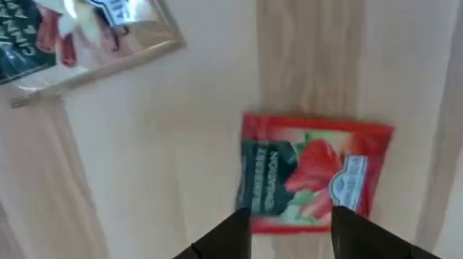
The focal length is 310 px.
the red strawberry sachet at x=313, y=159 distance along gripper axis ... 2 inches
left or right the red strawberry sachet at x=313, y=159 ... right
